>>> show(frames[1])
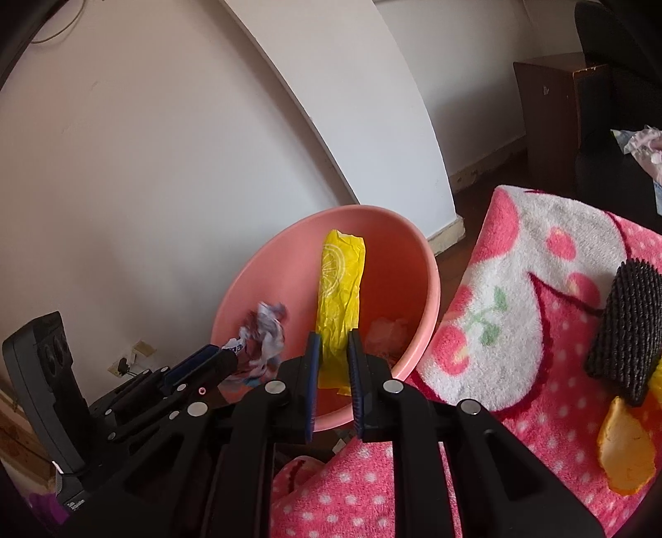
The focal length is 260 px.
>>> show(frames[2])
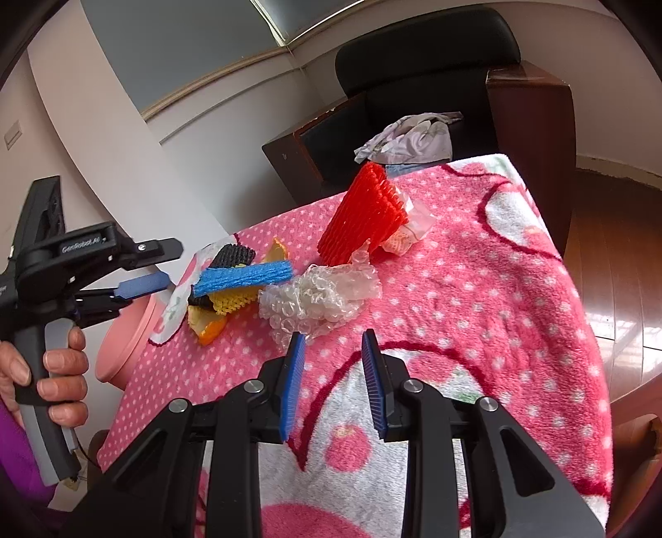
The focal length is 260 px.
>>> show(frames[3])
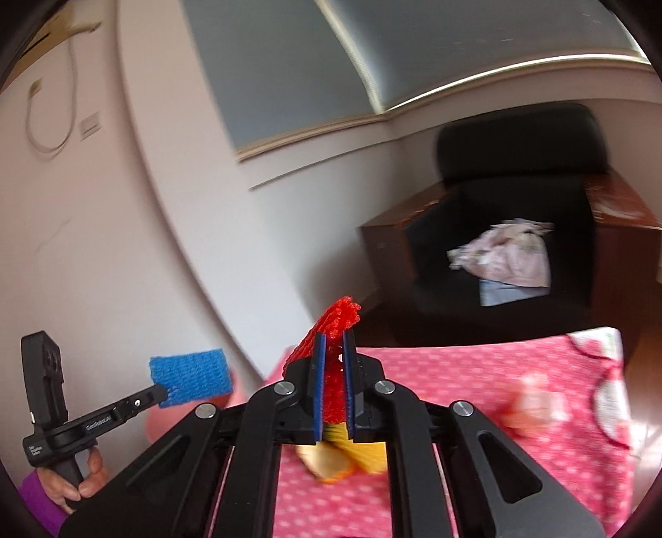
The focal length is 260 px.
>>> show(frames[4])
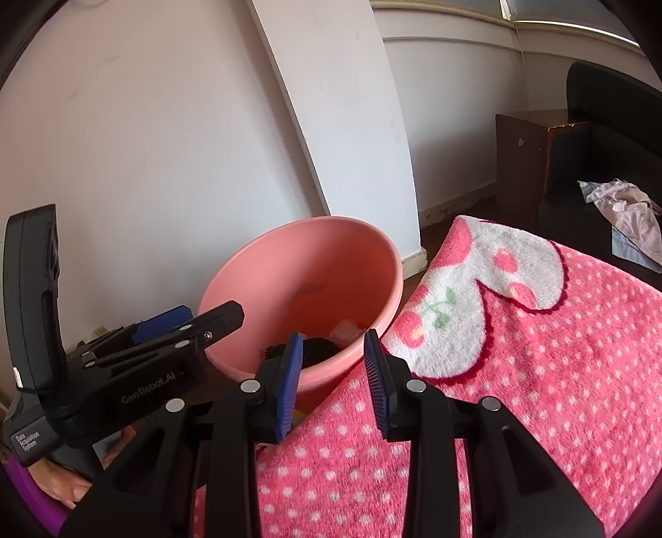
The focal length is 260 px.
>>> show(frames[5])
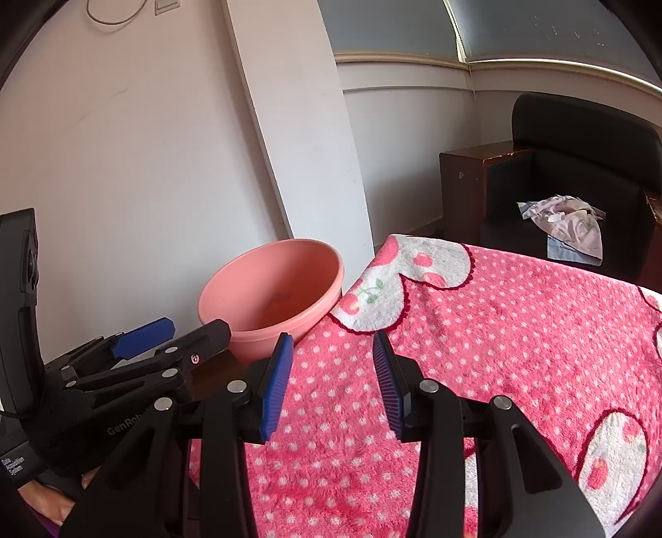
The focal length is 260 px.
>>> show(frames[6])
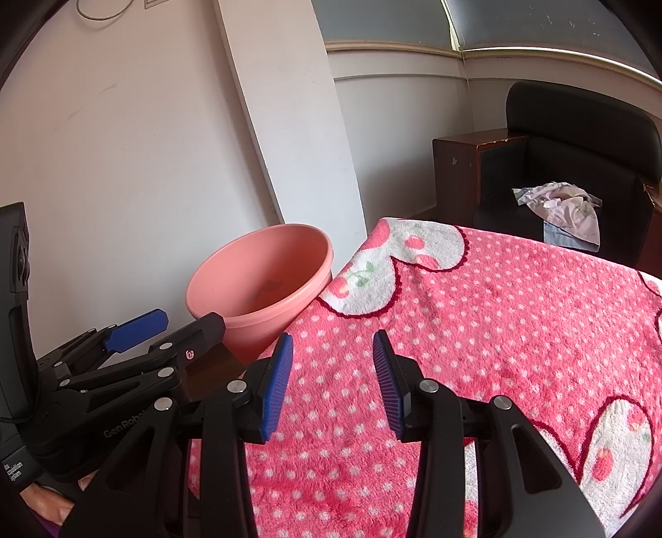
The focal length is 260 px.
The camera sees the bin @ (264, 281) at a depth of 0.484 m.
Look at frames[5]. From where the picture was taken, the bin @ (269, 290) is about 0.488 m away.
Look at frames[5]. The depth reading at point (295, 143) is 0.664 m.
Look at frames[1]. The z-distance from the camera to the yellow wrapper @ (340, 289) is 0.134 m.
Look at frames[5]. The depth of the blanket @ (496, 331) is 0.232 m.
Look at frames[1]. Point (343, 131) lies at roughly 0.512 m from the camera.
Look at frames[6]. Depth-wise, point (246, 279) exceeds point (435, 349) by 0.244 m.
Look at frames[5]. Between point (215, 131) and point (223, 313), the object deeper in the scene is point (215, 131).
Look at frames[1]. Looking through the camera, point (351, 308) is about 0.129 m away.
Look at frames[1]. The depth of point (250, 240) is 0.742 m.
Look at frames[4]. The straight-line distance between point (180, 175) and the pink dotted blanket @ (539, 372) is 0.816 m.
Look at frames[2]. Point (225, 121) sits 0.980 m from the camera.
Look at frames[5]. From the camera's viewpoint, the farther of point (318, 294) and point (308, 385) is point (318, 294).
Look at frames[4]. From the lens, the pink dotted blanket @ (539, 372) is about 0.140 m away.
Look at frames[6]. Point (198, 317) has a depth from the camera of 0.279 m.
